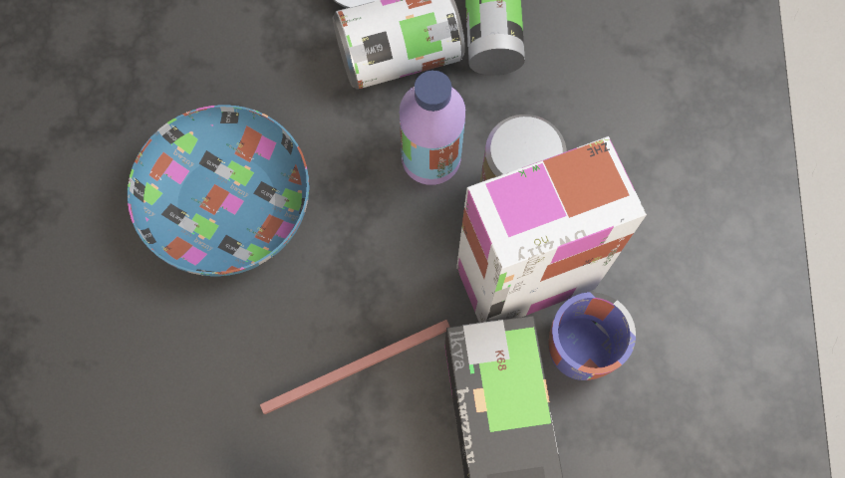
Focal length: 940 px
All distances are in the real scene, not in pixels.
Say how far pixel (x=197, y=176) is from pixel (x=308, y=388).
around 8.9 in
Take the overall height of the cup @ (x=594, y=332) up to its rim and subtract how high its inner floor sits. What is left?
around 2.3 in
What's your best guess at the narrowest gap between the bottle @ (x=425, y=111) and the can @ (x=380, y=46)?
around 1.8 in
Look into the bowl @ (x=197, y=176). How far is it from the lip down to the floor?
around 1.5 in
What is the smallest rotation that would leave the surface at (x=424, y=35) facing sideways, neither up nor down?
around 53 deg
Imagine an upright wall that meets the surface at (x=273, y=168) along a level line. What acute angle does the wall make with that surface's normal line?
around 25 deg
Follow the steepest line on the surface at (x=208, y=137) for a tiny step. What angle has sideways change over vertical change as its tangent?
around 57 deg
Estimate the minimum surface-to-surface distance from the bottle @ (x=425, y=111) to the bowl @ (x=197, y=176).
around 3.4 in
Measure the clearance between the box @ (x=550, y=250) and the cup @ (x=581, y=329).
around 0.4 in
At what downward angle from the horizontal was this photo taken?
around 72 deg
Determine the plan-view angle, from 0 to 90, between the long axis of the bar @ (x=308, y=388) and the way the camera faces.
around 65 deg
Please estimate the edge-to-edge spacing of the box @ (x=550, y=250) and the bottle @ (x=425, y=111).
around 3.2 in
